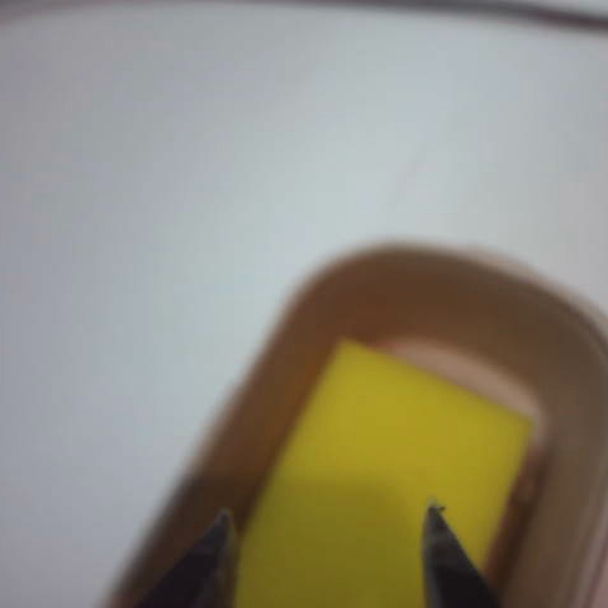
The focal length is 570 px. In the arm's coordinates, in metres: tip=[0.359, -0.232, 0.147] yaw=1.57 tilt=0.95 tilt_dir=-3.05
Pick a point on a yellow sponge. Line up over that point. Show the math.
Yellow sponge: at (389, 440)
Where the gripper would land: (386, 553)
Error right in the image ≈ 0.000 m
Error up in the image ≈ 0.032 m
Image right, in the arm's axes = (cos(yaw), sin(yaw)) = (cos(1.57), sin(1.57)) = (0.001, 1.000)
Image up, in the arm's axes = (-sin(yaw), cos(yaw)) = (-1.000, 0.001)
Move = error right * image right + error up * image up = 0.000 * (0.001, 1.000) + 0.032 * (-1.000, 0.001) = (-0.032, 0.000) m
Goal = tip + move = (0.359, -0.232) + (-0.032, 0.000) = (0.327, -0.232) m
Length of the move = sqrt((-0.032)^2 + 0.000^2) = 0.032 m
Already lined up (within 0.02 m)? 0.032 >= 0.02, so no
